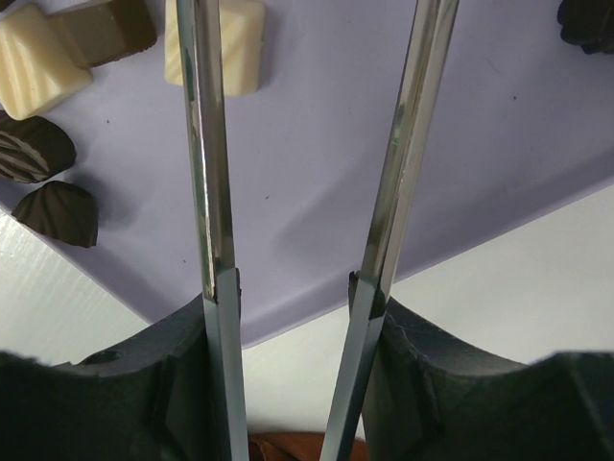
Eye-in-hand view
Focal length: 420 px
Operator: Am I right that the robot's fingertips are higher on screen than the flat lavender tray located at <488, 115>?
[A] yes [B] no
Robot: [B]
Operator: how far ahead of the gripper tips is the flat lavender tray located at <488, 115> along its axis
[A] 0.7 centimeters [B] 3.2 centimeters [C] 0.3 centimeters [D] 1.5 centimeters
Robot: [B]
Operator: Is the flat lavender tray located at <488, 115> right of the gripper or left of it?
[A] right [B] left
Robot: [A]
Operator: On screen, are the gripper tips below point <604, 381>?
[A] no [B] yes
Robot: [A]
